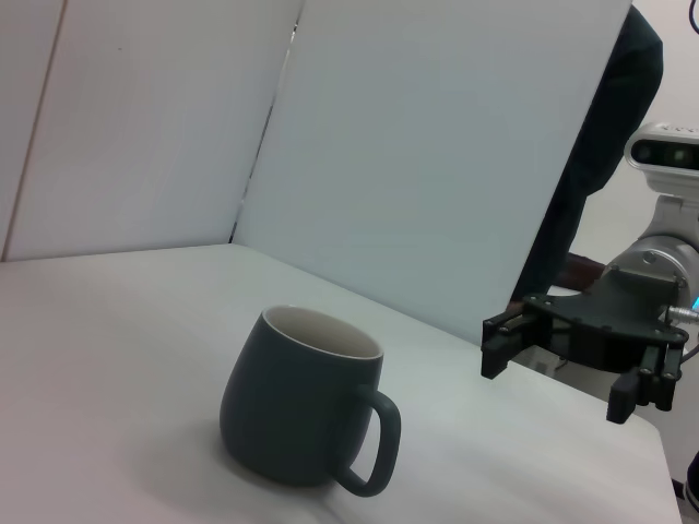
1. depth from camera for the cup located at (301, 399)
38.5 centimetres
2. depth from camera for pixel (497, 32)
83.2 centimetres
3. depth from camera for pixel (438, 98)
86.5 centimetres
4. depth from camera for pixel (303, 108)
93.1 centimetres
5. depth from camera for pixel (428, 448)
51.6 centimetres
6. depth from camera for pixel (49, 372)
43.7 centimetres
